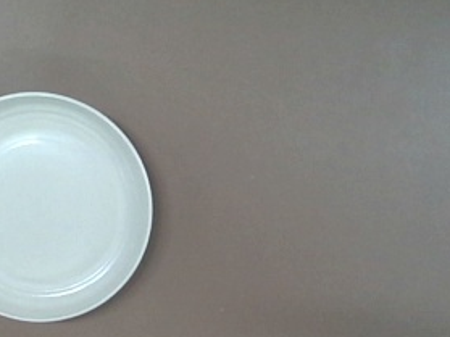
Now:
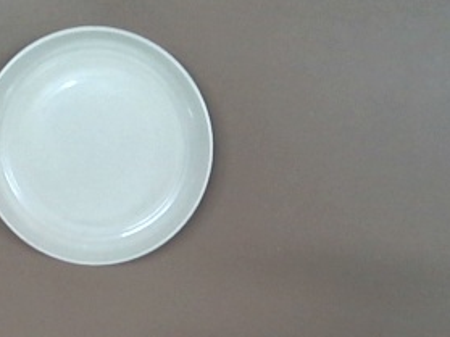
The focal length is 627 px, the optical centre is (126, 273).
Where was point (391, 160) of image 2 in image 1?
[330, 224]
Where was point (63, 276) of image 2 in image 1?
[8, 332]
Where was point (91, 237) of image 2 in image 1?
[34, 294]
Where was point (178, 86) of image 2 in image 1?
[118, 149]
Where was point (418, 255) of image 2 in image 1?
[361, 318]
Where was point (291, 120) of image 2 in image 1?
[231, 183]
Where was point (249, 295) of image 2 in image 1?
out of view
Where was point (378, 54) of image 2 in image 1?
[314, 122]
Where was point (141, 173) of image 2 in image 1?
[84, 232]
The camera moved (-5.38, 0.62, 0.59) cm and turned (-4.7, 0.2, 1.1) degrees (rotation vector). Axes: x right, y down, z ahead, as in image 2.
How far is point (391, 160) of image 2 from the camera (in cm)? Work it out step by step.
In image 1: (330, 224)
Lens distortion: small
Without the rotation = (330, 224) rotated by (4.7, -0.2, -1.1) degrees = (328, 168)
Disparity in x = 328 - 391 = -63 px
Pixels from centre = 328 - 126 = 202 px
Depth = (focal length * move right - pixels from centre * move ahead) / disparity = (627 * (-5.38) - 202 * 0.59) / (-63) = (-3373.26 - 119.18) / (-63) = -3492.44 / (-63) = 55.4 cm
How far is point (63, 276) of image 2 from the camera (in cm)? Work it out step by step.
In image 1: (8, 332)
Lens distortion: small
Without the rotation = (8, 332) rotated by (4.7, -0.2, -1.1) degrees = (7, 283)
Disparity in x = 7 - 63 = -56 px
Pixels from centre = 7 - 126 = -119 px
Depth = (focal length * move right - pixels from centre * move ahead) / disparity = (627 * (-5.38) - (-119) * 0.59) / (-56) = (-3373.26 - (-70.21)) / (-56) = -3303.05 / (-56) = 59.0 cm
